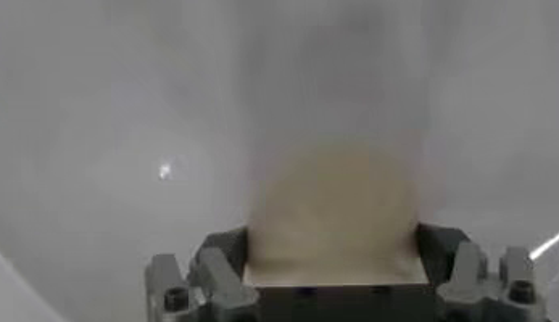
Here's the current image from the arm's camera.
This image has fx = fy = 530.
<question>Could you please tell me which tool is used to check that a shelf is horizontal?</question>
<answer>A spirit level.</answer>
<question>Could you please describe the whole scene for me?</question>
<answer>A smooth, slightly shiny grey-white surface fills most of the view, with a small bright glint on the left and a bright streak at the right edge. At the bottom, the dark and grey parts of a gripper sit on either side of a beige object with a rounded top. The image is rather blurry.</answer>
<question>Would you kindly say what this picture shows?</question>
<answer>It shows a dark gripper with a beige, round-topped object between its two sides, in front of a smooth grey-white surface.</answer>
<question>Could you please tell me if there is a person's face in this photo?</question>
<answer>No, there is no face in this photo.</answer>
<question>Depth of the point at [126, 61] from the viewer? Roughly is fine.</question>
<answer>approx. 23 centimetres</answer>
